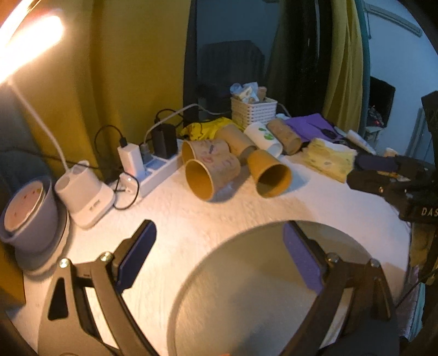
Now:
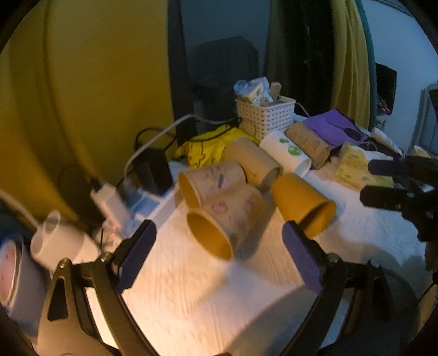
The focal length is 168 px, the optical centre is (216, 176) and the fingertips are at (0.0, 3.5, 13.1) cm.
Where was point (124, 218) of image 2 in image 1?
[139, 168]
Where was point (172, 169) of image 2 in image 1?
[178, 142]
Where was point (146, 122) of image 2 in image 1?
[163, 105]
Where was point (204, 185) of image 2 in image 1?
[199, 149]
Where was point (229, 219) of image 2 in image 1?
[213, 167]
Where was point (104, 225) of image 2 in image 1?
[120, 176]
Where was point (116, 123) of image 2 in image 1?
[144, 103]
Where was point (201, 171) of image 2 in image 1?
[198, 141]
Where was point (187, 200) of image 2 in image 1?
[186, 163]
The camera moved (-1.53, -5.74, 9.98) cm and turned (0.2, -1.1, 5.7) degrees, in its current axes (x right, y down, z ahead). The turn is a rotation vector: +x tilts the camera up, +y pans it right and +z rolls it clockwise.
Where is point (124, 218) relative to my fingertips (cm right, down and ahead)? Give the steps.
In image 1: (139, 168)
Lens distortion: too large to triangulate
Depth by eye ≈ 19.6 cm
Right of the camera ≈ -12.3 cm
Down from the camera ≈ 5.6 cm
Offset = (right, down, depth) - fingertips = (-12.3, 5.6, 19.6) - (0.0, 3.5, 13.1) = (-12.3, 2.1, 6.5) cm
Between the fingers? no
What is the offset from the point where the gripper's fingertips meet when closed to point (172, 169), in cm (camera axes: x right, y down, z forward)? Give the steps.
In image 1: (178, 142)
Lens distortion: small
Corrected for the turn = (178, 142) rotated by (-0.2, 1.1, -5.7) degrees = (178, 147)
Disparity in y = 147 - 169 = -22 px
Pixels from centre = 147 - 176 = -29 px
Depth = (focal length · move down - pixels from centre · move ahead) / disparity = (168 · (-5.74) - (-29) · 9.98) / (-22) = (-964.32 - (-289.42)) / (-22) = -674.9 / (-22) = 30.7 cm
Right of the camera ≈ -8.2 cm
Down from the camera ≈ -1.5 cm
Offset = (right, down, depth) - fingertips = (-8.2, -1.5, 30.7) - (0.0, 3.5, 13.1) = (-8.2, -5.0, 17.6) cm
Between the fingers? no
